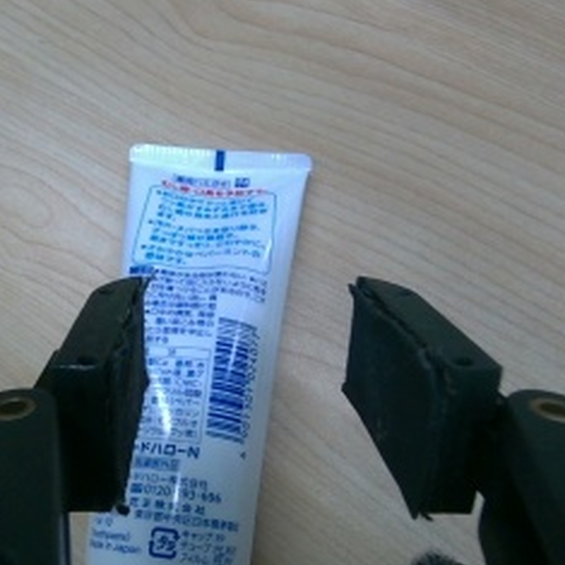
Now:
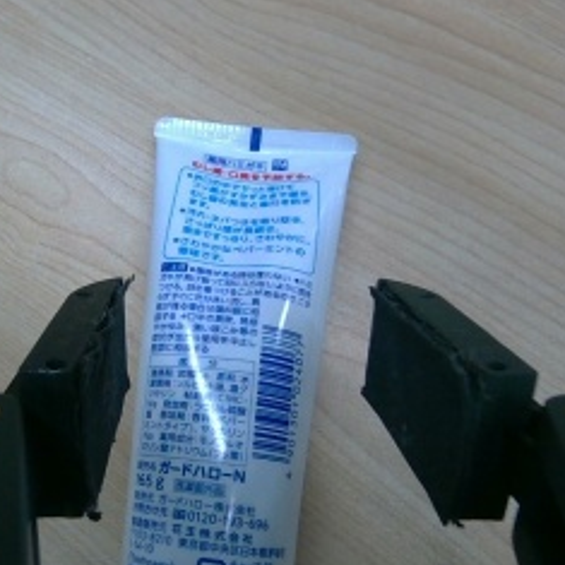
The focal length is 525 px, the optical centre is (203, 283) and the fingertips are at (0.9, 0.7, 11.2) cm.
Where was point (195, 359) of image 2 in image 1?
[156, 348]
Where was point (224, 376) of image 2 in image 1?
[182, 362]
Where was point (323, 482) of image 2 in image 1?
[286, 474]
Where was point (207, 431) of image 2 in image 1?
[165, 412]
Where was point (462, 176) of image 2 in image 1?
[411, 189]
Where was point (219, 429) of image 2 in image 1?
[176, 409]
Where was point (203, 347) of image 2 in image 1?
[163, 338]
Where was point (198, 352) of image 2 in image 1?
[159, 342]
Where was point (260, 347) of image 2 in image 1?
[216, 337]
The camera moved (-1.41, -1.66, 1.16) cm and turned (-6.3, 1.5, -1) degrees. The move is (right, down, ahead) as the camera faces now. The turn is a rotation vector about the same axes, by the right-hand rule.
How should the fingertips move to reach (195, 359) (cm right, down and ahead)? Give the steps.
Match in image 1: (156, 348)
Lens distortion: small
Without the rotation = (156, 348) rotated by (6.3, -1.5, 1) degrees = (142, 289)
Shift in y = 289 - 359 = -70 px
Pixels from centre = 289 - 283 = 6 px
Depth = (focal length · move down - pixels from centre · move ahead) / shift = (525 · (-1.66) - 6 · 1.16) / (-70) = (-871.5 - 6.96) / (-70) = -878.46 / (-70) = 12.5 cm
Right of the camera = (x - centre x) · depth / focal length = (195 - 203) · 12.5 / 525 = -0.2 cm
Down from the camera = (y - centre y) · depth / focal length = (359 - 283) · 12.5 / 525 = 1.8 cm
Offset = (right, down, depth) - fingertips = (-0.2, 1.8, 12.5) - (0.9, 0.7, 11.2) = (-1.1, 1.1, 1.3) cm
Between the fingers? maybe
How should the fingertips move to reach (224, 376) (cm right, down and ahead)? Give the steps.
Match in image 1: (182, 362)
Lens distortion: small
Without the rotation = (182, 362) rotated by (6.3, -1.5, 1) degrees = (168, 303)
Shift in y = 303 - 376 = -73 px
Pixels from centre = 303 - 283 = 20 px
Depth = (focal length · move down - pixels from centre · move ahead) / shift = (525 · (-1.66) - 20 · 1.16) / (-73) = (-871.5 - 23.2) / (-73) = -894.7 / (-73) = 12.3 cm
Right of the camera = (x - centre x) · depth / focal length = (224 - 203) · 12.3 / 525 = 0.5 cm
Down from the camera = (y - centre y) · depth / focal length = (376 - 283) · 12.3 / 525 = 2.2 cm
Offset = (right, down, depth) - fingertips = (0.5, 2.2, 12.3) - (0.9, 0.7, 11.2) = (-0.4, 1.5, 1.1) cm
Between the fingers? maybe
